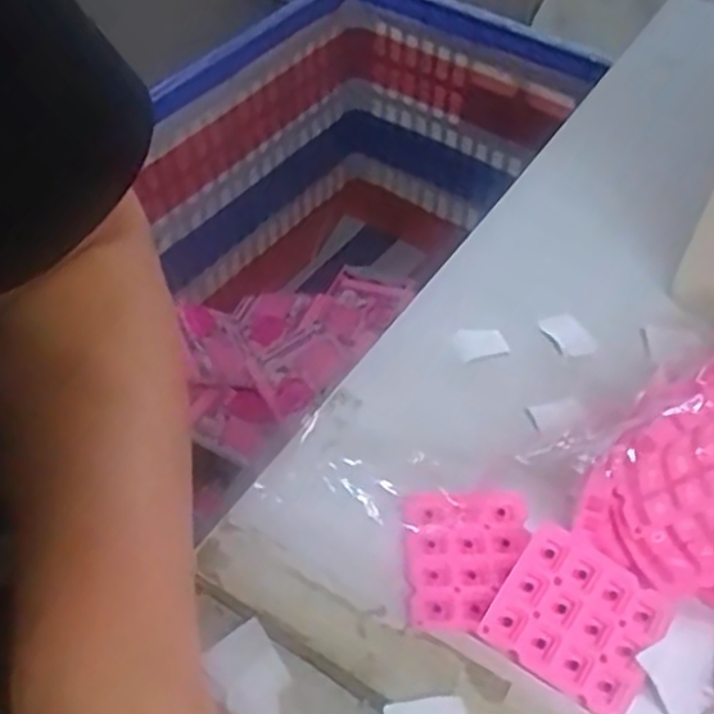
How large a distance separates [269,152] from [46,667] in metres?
1.054

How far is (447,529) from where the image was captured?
0.337 metres

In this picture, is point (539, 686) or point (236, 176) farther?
point (236, 176)

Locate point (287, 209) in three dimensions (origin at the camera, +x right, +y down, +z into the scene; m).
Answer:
(-0.111, -0.233, 1.322)

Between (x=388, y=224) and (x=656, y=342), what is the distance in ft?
3.330

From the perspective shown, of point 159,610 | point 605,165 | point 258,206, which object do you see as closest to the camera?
point 159,610

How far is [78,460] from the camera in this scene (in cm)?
27.9

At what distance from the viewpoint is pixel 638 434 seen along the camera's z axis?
29.3cm

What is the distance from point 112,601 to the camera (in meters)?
0.252

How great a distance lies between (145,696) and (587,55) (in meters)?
1.012

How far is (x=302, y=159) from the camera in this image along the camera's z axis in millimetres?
1319

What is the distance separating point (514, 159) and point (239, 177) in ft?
1.299

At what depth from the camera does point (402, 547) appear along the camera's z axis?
0.332m

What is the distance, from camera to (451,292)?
443 millimetres

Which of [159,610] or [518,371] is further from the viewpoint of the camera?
[518,371]

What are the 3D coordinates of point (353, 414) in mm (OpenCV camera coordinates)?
(-2, 27, 386)

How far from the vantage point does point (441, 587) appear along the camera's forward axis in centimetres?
31.9

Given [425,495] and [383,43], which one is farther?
[383,43]

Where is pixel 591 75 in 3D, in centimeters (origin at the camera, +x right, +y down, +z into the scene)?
(29.3, -35.1, 105.2)

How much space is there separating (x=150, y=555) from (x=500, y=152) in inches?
41.28

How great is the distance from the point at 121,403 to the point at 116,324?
1.40 inches

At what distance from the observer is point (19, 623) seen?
0.242m

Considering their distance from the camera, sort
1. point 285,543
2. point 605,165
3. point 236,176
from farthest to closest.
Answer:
point 236,176, point 605,165, point 285,543
